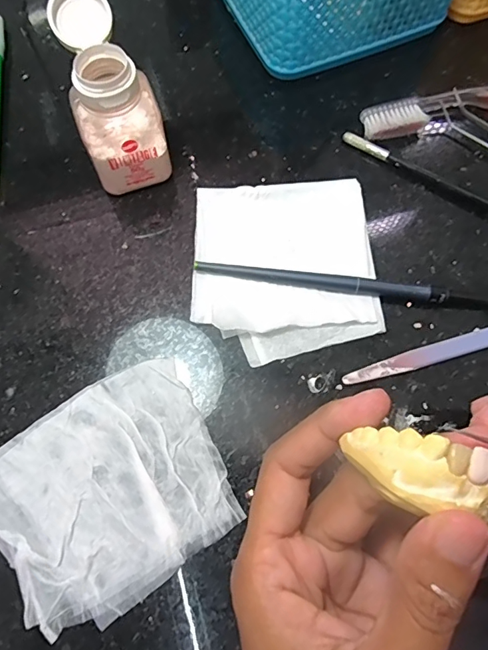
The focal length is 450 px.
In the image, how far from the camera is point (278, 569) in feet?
0.491

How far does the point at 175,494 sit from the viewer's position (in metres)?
0.203

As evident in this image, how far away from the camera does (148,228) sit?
24.8cm

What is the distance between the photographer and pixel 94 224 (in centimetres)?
24.8

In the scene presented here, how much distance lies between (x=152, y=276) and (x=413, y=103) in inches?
7.23

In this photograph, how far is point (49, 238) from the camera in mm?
244

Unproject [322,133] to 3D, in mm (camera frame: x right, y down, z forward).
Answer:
(48, -116, 271)

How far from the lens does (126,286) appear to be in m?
0.236

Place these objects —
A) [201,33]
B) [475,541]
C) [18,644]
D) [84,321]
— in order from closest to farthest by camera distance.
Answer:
[475,541]
[18,644]
[84,321]
[201,33]

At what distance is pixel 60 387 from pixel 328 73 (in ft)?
0.819

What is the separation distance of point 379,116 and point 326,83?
4.7 centimetres

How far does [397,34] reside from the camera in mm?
284

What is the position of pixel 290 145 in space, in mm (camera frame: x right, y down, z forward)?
(28, -109, 268)

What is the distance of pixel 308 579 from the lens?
155 millimetres

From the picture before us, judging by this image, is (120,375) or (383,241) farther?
(383,241)

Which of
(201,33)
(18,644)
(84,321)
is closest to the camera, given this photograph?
(18,644)

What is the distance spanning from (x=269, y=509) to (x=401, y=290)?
0.132 metres

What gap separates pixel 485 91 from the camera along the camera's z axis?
0.276 meters

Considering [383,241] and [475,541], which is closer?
[475,541]

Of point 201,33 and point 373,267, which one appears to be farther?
point 201,33

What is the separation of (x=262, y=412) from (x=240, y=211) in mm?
107

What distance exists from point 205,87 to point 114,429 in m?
0.217

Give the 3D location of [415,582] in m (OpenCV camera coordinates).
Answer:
(0.048, 0.072, 0.127)
